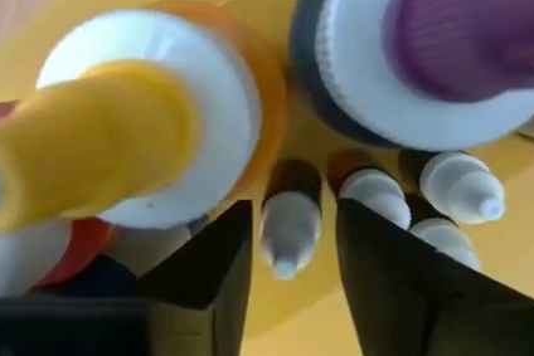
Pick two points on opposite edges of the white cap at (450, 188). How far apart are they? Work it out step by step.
True span ≈ 2.2 cm
Opposite edges: (421, 188), (503, 188)
Span in the image = 503 − 421 = 82 px
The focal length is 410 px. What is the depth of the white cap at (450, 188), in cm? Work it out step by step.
Distance from the camera = focal length × true span ÷ span in the image = 410 × 2.2 ÷ 82 = 11.0 cm
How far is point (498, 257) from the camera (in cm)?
15.0
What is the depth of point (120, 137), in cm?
4.1
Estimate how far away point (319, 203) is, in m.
0.119
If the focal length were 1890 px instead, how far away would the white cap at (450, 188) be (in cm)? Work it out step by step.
Distance from the camera = focal length × true span ÷ span in the image = 1890 × 2.2 ÷ 82 = 50.7 cm
